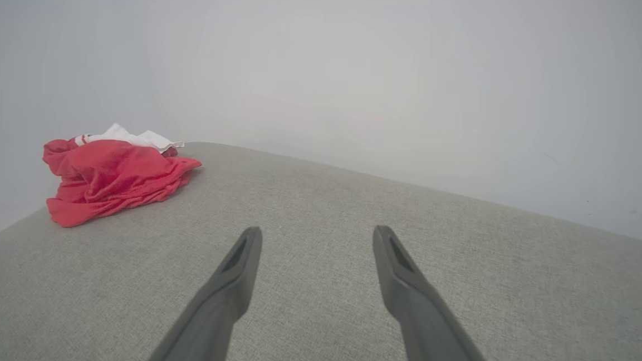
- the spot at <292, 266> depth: 274 millimetres
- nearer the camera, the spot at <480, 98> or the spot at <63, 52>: the spot at <480, 98>
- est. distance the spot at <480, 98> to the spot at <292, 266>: 409 millimetres
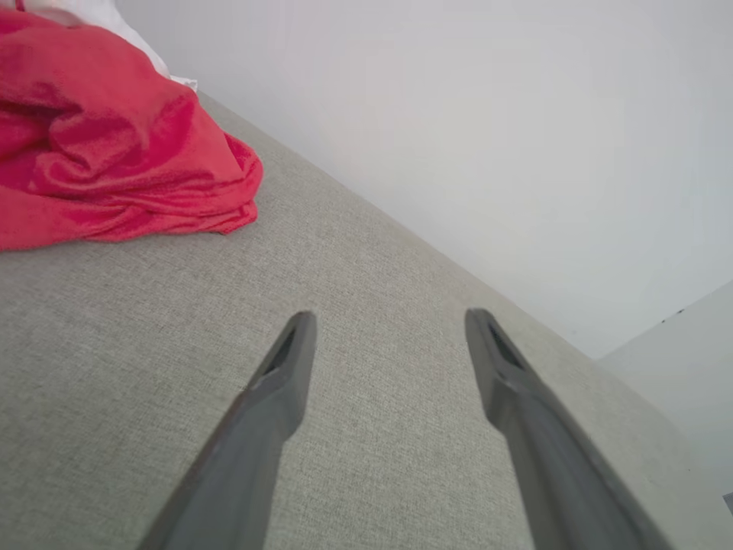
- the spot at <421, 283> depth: 357 millimetres
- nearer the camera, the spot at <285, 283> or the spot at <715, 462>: the spot at <285, 283>
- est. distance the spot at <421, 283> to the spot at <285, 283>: 142 millimetres
